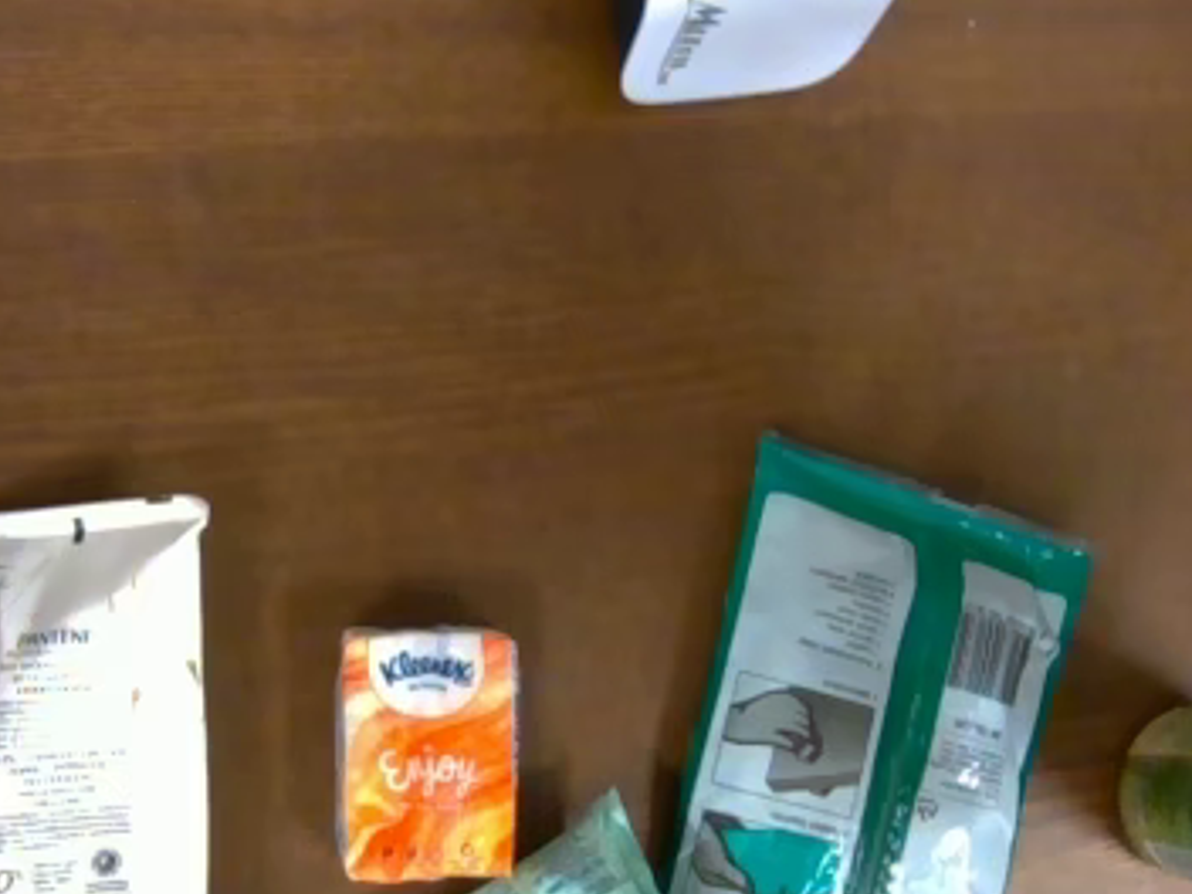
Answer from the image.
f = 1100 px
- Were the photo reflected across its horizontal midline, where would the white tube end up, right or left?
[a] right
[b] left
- b
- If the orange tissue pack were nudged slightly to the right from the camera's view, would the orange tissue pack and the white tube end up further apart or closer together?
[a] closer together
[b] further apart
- b
